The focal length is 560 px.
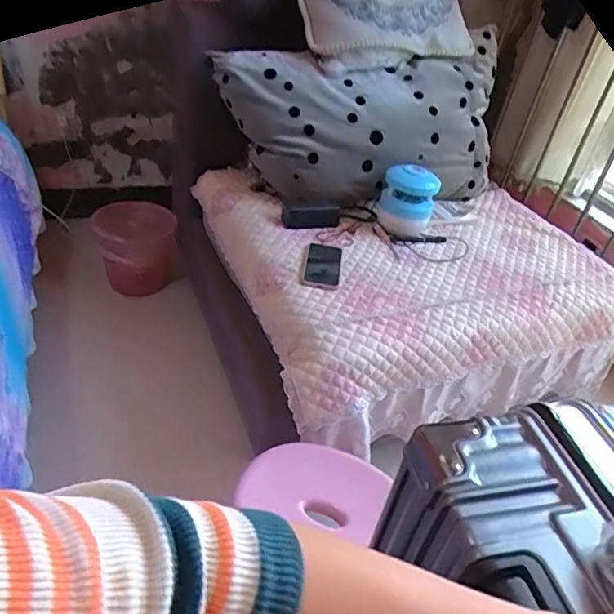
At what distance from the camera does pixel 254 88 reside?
3.930ft

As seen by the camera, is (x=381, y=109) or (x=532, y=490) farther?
(x=381, y=109)

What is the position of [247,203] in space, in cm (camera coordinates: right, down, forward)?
(-13.4, -23.3, 126.2)

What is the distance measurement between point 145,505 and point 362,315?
789mm

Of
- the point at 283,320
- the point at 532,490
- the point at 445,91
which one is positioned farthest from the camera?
the point at 445,91

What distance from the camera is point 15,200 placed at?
1.311 m

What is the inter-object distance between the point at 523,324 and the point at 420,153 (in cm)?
46.0

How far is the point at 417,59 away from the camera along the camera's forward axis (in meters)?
1.318

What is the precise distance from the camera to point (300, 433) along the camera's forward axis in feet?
3.206

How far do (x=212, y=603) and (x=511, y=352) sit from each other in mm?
991

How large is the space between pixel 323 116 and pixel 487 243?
1.599 feet

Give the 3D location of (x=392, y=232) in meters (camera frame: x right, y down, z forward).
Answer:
(0.192, -0.168, 1.261)

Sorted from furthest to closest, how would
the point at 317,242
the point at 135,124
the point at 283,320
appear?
1. the point at 135,124
2. the point at 317,242
3. the point at 283,320

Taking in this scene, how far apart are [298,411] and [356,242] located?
17.63 inches

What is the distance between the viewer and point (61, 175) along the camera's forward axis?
5.664 feet

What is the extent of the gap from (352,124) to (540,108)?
86.4 cm

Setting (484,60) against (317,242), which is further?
(484,60)

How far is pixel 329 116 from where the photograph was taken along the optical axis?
1290mm

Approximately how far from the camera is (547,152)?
6.122ft

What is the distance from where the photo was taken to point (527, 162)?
193.0 cm

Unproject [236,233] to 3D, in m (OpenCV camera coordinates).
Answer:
(-0.155, -0.162, 1.230)

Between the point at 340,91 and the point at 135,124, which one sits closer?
the point at 340,91

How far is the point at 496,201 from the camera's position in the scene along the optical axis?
4.972 ft
